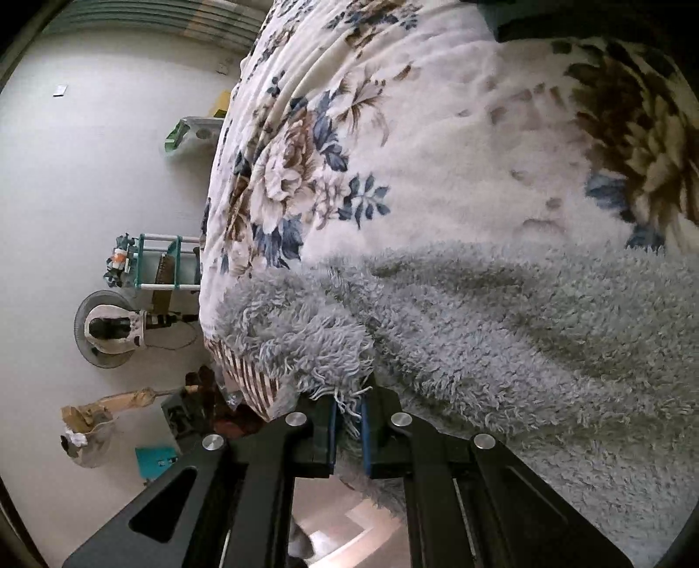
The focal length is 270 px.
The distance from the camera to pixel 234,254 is 0.329 m.
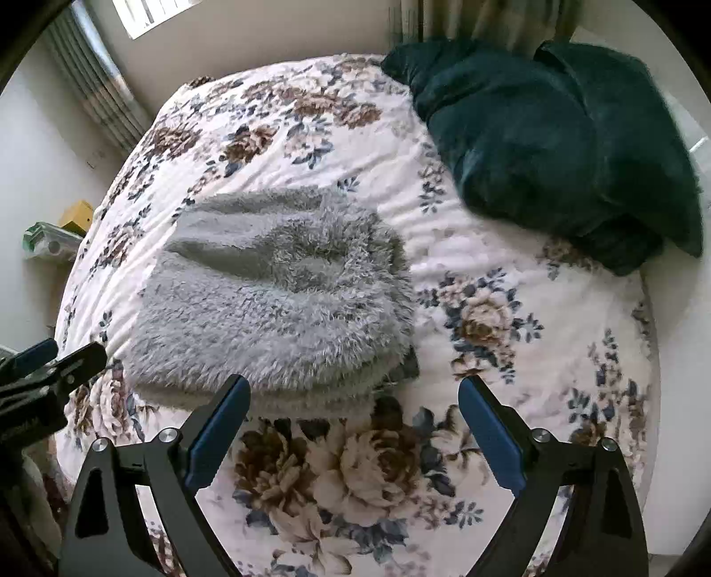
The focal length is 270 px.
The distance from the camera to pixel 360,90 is 0.638 m.
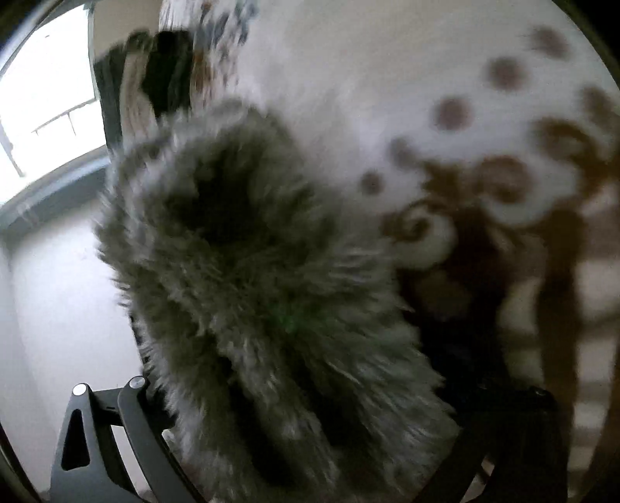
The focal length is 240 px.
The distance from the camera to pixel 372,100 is 0.092 m.
